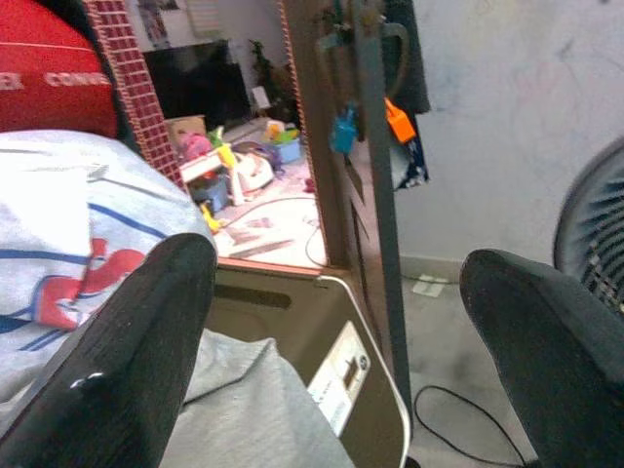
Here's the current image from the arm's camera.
In this picture, how far from the camera is the spot at pixel 329,439?
Answer:
10 inches
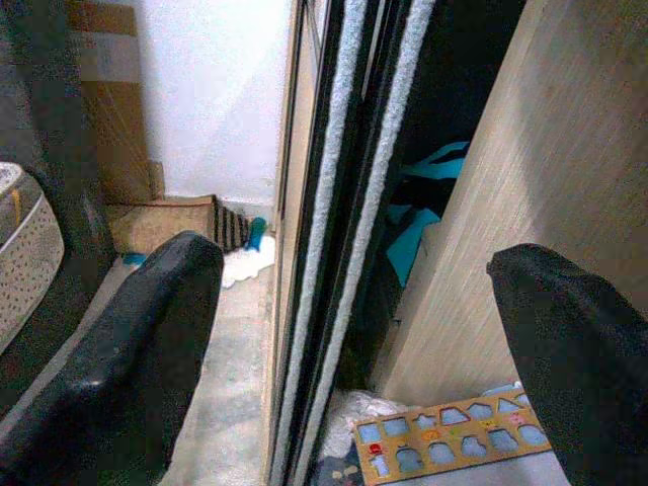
In this picture, how far from the camera is the spot at pixel 325,426?
Answer:
23 inches
